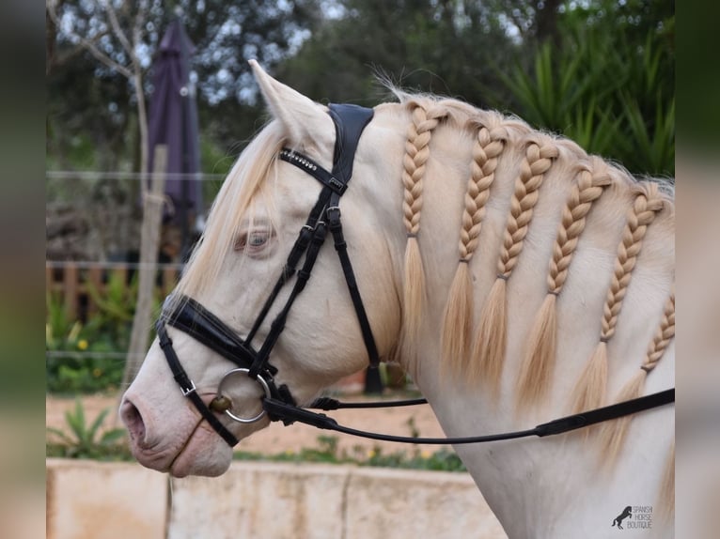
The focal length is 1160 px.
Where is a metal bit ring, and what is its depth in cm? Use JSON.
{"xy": [258, 380], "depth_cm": 148.2}
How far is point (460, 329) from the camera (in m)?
1.414
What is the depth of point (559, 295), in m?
1.393
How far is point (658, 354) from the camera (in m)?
1.349
